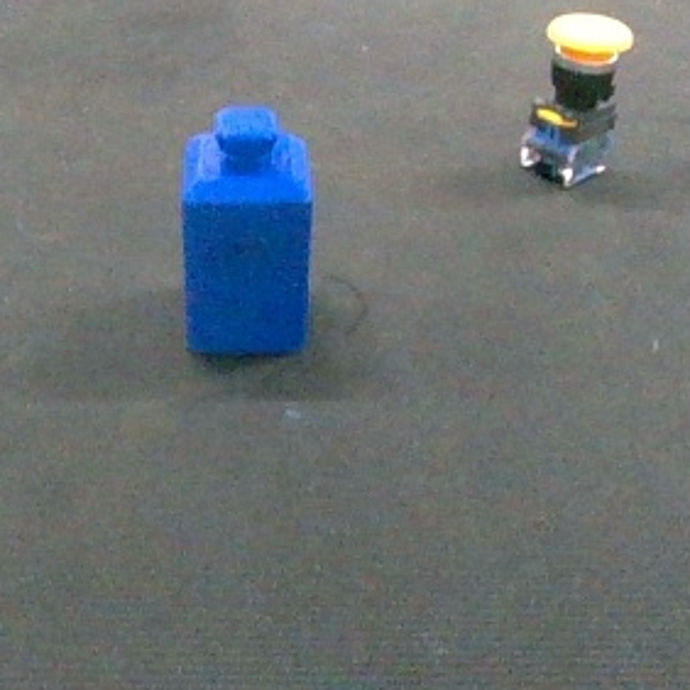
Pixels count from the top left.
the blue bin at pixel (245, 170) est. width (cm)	4
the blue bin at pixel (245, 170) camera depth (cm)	35
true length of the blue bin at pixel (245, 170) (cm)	9
